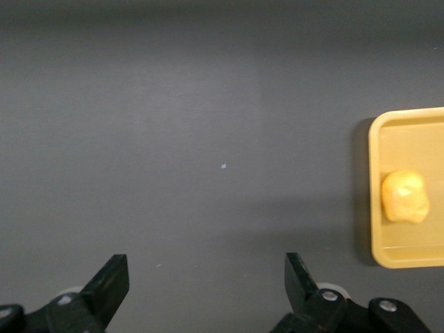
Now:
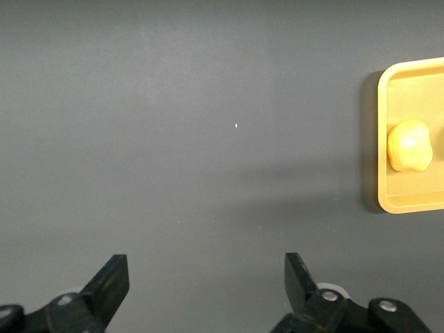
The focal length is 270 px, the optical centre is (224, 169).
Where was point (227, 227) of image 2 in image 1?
[211, 274]
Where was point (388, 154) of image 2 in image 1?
[382, 203]
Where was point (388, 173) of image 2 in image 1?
[383, 223]
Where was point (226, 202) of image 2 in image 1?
[210, 247]
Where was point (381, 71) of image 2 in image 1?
[372, 118]
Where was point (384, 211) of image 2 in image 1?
[380, 265]
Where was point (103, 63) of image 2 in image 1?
[92, 98]
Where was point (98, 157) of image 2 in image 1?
[80, 192]
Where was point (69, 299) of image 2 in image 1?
on the gripper
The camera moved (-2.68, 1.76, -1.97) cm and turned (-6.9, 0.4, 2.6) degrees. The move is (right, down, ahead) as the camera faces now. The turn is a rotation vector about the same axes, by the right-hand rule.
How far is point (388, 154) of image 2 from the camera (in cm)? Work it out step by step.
In image 1: (382, 203)
Lens distortion: small
Corrected for the turn = (382, 203) rotated by (6.9, -0.4, -2.6) degrees = (379, 163)
Shift in x = 379 - 388 = -9 px, too small to triangulate
Depth ≈ 48.3 cm
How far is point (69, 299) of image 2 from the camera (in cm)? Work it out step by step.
In image 1: it moves with the camera, so can't triangulate
Depth ≈ 10.5 cm
